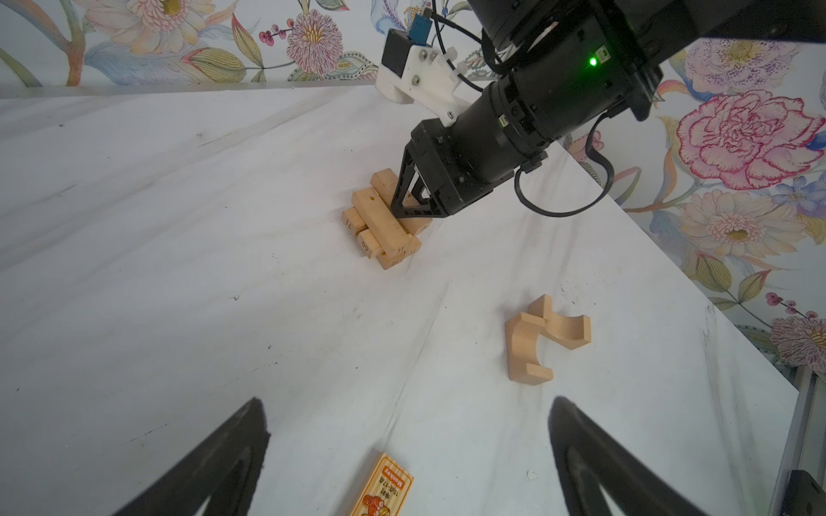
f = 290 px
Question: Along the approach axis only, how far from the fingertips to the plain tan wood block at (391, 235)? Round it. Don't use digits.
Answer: twenty centimetres

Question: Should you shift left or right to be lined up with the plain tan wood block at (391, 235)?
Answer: left

